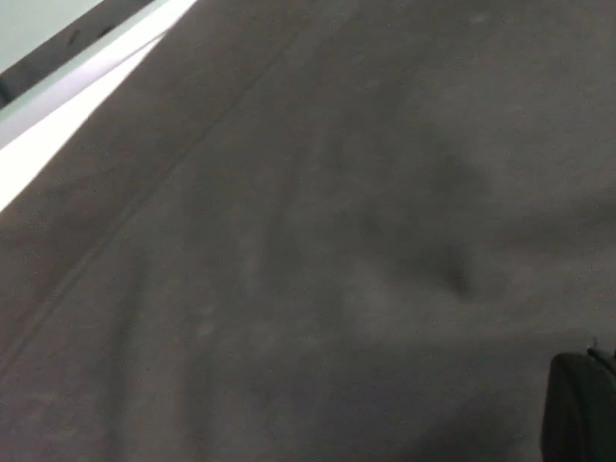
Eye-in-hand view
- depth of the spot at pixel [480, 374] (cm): 22
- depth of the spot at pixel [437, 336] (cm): 22
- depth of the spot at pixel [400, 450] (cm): 22
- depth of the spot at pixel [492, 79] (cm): 23
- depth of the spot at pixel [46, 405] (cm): 23
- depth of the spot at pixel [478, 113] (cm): 23
